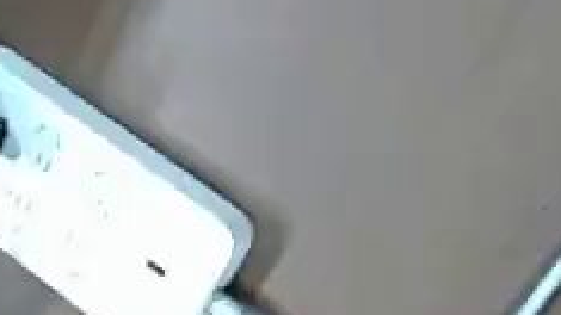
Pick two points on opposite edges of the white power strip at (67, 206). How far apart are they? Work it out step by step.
Real size ≈ 9.2 cm
Endpoints: (25, 266), (123, 128)
Size in the image = √((123 - 25)² + (266 - 128)²) = 169 px
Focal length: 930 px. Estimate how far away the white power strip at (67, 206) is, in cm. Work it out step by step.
Depth = focal length × real size / size in the image = 930 × 9.2 / 169 = 50.6 cm
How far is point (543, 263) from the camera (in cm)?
43.2
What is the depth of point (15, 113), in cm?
47.5
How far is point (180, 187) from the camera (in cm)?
45.8
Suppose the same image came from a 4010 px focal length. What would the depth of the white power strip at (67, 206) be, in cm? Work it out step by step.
Depth = focal length × real size / size in the image = 4010 × 9.2 / 169 = 218.3 cm
